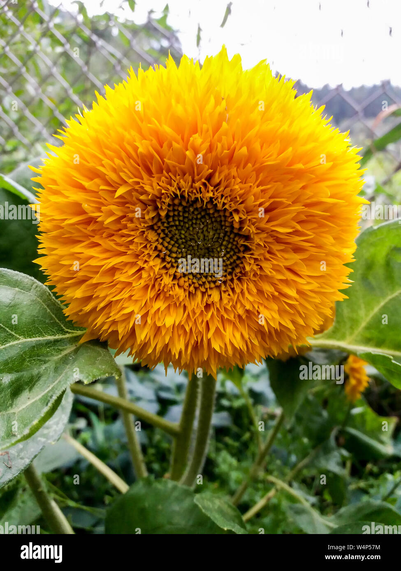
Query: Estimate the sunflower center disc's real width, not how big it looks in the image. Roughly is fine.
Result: ~4 cm
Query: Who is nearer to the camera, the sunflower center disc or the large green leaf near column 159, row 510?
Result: The sunflower center disc
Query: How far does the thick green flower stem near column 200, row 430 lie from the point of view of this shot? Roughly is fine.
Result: ~29 cm
